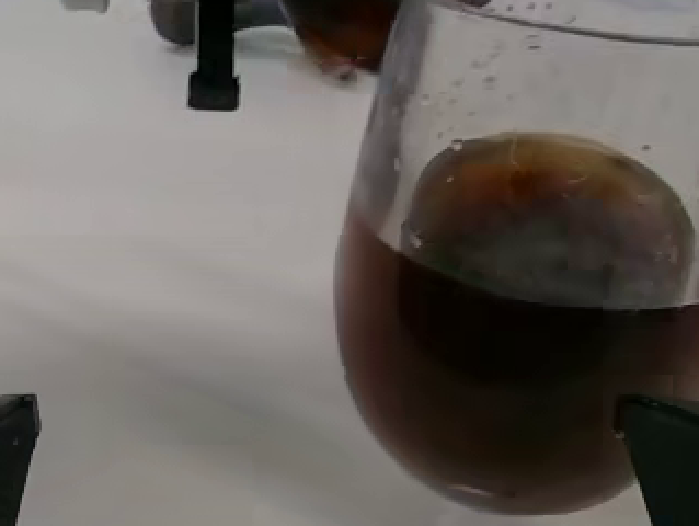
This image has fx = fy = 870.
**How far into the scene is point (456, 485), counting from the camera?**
16.0 cm

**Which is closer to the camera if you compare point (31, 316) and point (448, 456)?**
point (448, 456)

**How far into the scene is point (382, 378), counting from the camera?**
15.7 cm

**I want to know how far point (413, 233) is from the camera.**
15.1 cm

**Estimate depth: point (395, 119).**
15.7 cm

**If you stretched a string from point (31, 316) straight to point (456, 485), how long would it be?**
24.8 cm

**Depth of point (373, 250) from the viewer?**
15.6 cm

